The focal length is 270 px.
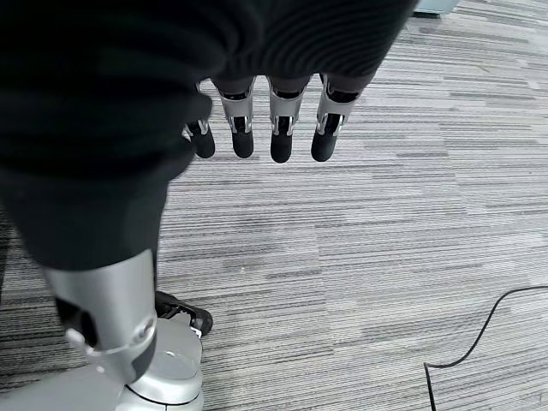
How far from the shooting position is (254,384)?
539mm

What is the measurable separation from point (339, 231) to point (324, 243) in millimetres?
52

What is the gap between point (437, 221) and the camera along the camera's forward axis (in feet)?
2.384

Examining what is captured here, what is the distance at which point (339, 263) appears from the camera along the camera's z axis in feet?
2.117

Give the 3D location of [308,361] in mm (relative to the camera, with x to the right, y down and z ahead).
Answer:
(101, 301, 566)

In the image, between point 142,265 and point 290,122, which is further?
point 290,122

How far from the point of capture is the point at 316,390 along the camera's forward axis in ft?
1.809

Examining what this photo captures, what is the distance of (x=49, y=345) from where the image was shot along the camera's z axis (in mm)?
498

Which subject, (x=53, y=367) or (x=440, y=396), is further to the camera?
(x=440, y=396)

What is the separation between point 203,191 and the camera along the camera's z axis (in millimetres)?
648

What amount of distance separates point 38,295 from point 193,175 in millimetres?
393

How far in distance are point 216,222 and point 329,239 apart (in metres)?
0.278

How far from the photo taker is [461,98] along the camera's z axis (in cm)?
88.0

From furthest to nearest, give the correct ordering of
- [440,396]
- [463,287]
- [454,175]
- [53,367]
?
[454,175] → [463,287] → [440,396] → [53,367]

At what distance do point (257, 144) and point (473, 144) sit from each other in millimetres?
675

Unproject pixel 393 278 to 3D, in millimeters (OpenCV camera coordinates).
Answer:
(322, 146, 654)

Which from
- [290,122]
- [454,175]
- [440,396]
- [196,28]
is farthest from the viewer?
[454,175]

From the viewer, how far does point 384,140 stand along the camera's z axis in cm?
78.2

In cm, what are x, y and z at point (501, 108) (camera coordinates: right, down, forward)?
(80.9, -37.0, 89.8)

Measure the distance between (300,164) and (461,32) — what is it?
0.863m

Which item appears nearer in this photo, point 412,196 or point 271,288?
point 271,288

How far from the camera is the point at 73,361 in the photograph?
49.4cm

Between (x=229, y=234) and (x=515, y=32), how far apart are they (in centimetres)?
138.2
